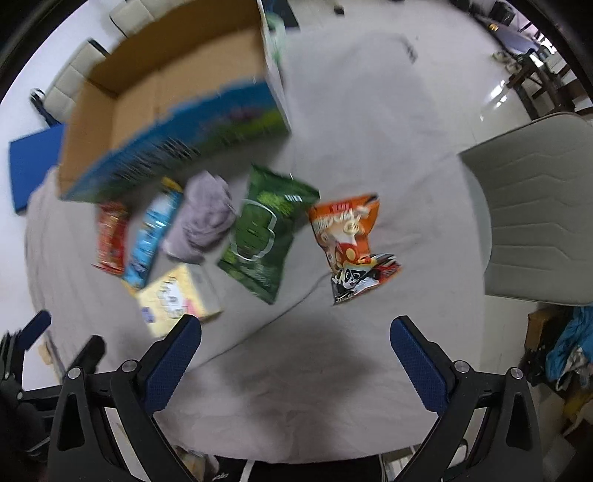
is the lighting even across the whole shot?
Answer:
no, there are soft shadows on the table and bright spots on the floor
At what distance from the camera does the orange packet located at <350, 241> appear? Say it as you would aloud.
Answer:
one hundred seventy-two millimetres
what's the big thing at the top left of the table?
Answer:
an open cardboard box
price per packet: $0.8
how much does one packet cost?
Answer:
$0.8
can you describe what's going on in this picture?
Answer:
a robot gripper with two dark blue pads is reaching over a table covered with a pale cloth. several colorful packets, a crumpled piece of fabric and an open cardboard box are laid out on it. there are chairs and a shiny tiled floor around the table.
